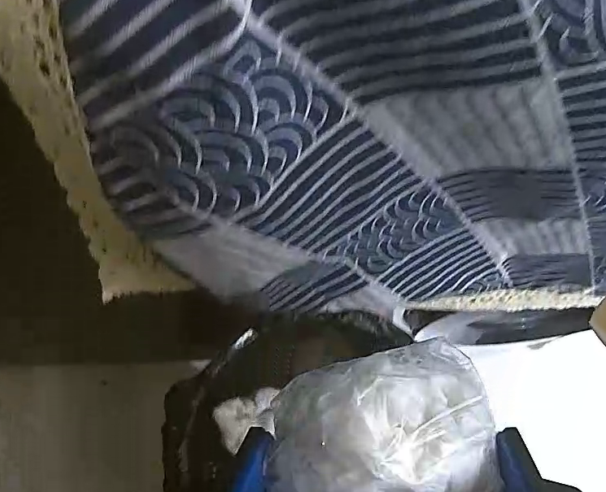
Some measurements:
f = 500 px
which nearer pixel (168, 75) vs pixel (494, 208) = pixel (168, 75)
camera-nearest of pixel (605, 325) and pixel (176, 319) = pixel (605, 325)
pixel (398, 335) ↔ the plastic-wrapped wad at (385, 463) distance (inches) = 13.1
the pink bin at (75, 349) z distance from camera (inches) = not in the image
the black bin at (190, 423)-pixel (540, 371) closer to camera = black bin at (190, 423)
